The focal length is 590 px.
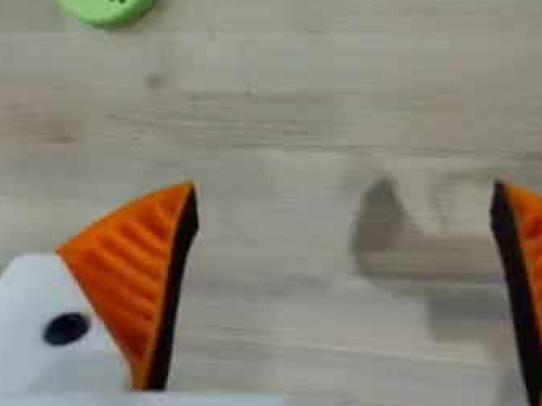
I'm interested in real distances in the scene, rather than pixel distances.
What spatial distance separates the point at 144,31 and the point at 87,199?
145 mm

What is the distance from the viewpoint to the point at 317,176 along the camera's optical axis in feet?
1.457

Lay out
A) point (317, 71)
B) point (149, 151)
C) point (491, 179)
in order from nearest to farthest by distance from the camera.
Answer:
point (491, 179)
point (317, 71)
point (149, 151)

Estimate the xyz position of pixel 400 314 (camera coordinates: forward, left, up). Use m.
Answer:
(0.428, -0.095, -0.082)

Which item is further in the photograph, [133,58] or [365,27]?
[133,58]

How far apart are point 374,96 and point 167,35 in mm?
177

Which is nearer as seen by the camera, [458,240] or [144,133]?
[458,240]

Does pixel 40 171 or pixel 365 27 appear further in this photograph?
pixel 40 171

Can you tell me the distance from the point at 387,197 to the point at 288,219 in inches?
3.07

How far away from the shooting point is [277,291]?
45.5cm

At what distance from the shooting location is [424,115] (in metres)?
0.419

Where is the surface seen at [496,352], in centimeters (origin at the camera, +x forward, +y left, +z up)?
(40.9, -16.1, -10.7)

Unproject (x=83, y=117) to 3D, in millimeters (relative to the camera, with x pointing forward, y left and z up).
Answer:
(500, 153, 71)

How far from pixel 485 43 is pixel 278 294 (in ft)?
0.797

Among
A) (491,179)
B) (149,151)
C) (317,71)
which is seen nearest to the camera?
(491,179)

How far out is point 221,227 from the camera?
467 mm

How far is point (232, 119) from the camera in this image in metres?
0.463

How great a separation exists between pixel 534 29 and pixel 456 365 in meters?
0.249

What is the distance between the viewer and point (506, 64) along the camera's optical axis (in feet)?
1.318

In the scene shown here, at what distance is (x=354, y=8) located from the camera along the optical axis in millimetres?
433

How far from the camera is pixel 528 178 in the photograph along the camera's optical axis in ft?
1.310

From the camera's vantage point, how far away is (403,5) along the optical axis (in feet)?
1.386

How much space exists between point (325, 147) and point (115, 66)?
0.188m
